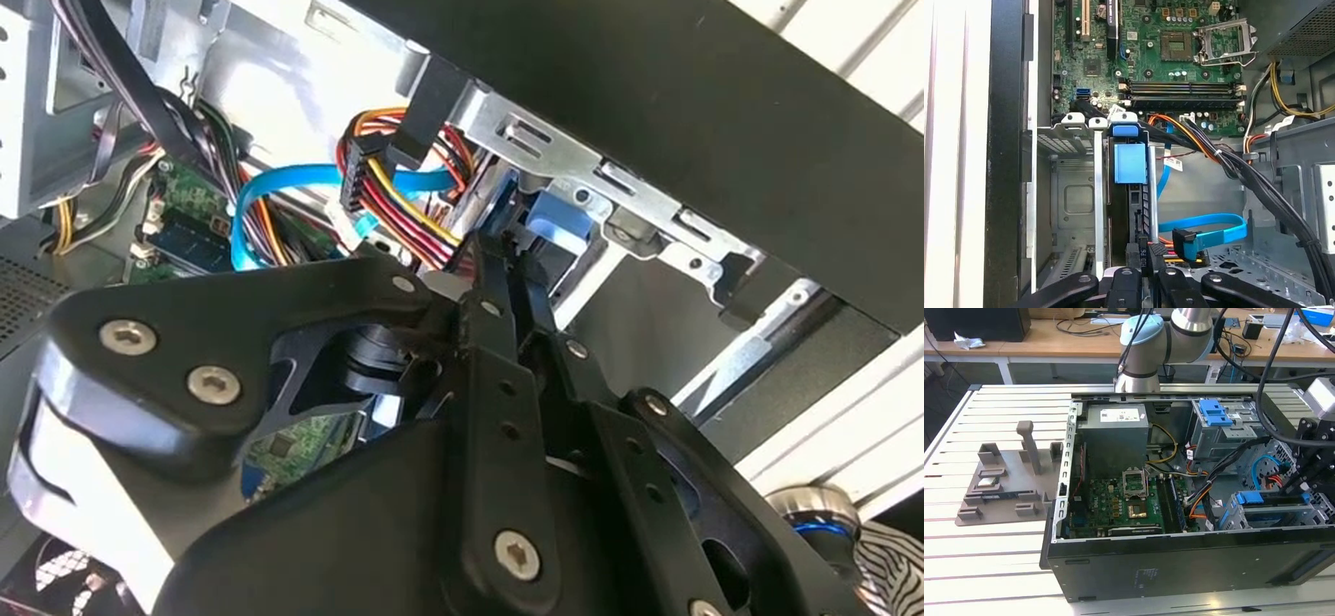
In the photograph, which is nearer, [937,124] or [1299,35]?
[1299,35]

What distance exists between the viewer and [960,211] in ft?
1.002

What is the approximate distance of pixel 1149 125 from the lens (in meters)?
0.246

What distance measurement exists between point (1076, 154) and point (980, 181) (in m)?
0.124

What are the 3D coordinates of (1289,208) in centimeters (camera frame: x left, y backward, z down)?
(-13.8, -21.5, 4.3)

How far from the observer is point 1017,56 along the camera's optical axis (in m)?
0.153

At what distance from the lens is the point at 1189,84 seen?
1.050 ft

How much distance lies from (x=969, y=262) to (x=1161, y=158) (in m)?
0.259

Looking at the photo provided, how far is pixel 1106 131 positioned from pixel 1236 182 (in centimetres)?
23.4

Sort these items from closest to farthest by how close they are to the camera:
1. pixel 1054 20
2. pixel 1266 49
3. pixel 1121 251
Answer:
pixel 1121 251, pixel 1266 49, pixel 1054 20

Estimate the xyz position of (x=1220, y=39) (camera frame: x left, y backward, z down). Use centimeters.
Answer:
(-12.2, -33.6, -15.8)

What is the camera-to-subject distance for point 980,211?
1.009 ft

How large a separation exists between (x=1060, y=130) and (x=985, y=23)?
263 mm

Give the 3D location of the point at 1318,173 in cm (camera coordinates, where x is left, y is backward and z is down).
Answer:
(-13.4, -17.7, 1.1)

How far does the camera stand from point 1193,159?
337 mm

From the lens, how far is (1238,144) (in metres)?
0.331

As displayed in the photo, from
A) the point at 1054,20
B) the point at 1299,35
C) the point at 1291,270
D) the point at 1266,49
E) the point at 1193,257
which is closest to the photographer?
the point at 1193,257

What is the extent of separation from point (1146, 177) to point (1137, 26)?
0.798 ft

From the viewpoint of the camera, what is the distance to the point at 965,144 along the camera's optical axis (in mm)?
314

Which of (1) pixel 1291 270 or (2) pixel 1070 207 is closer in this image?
(1) pixel 1291 270

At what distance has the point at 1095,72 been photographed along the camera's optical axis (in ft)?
1.043

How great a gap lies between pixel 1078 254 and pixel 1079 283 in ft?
0.563
